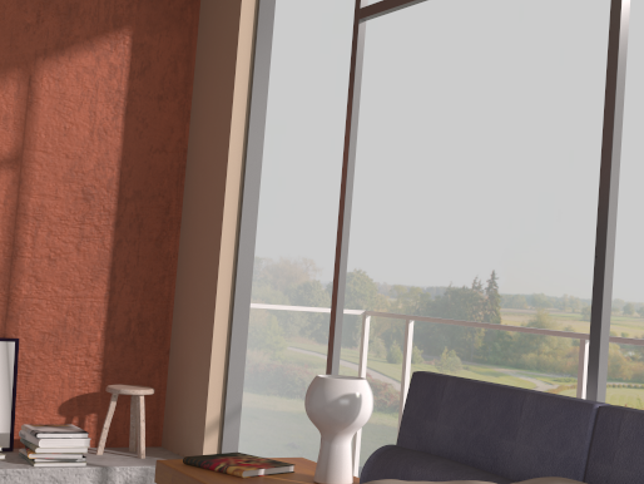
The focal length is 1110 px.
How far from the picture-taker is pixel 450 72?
22.5m

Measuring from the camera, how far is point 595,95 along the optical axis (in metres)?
21.9

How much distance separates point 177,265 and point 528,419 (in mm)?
3533

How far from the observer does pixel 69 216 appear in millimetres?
5872

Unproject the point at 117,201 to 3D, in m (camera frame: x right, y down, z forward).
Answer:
(-1.08, -0.22, 5.99)

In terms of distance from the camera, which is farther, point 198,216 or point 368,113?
point 368,113

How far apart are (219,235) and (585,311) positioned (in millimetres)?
17088

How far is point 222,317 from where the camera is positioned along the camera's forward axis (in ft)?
18.5

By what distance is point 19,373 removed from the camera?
5754 millimetres

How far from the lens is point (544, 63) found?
22.1m

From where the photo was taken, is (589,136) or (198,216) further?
(589,136)

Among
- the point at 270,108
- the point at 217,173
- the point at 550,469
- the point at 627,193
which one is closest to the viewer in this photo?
the point at 550,469

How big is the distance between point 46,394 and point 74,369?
184 millimetres

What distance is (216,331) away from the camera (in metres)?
5.63

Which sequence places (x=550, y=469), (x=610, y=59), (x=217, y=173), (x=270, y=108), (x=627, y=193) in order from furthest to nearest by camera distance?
(x=270, y=108)
(x=627, y=193)
(x=217, y=173)
(x=610, y=59)
(x=550, y=469)

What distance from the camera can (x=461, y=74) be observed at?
73.7ft

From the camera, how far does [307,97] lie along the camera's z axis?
23.1 meters

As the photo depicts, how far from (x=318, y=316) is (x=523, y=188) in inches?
193

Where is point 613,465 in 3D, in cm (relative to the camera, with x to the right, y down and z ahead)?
(68, 53, 258)

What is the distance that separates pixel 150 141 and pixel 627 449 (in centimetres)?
402

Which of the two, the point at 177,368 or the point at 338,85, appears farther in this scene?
the point at 338,85

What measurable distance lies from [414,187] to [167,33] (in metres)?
16.6

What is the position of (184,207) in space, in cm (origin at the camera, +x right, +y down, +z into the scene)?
(-74, -19, 613)
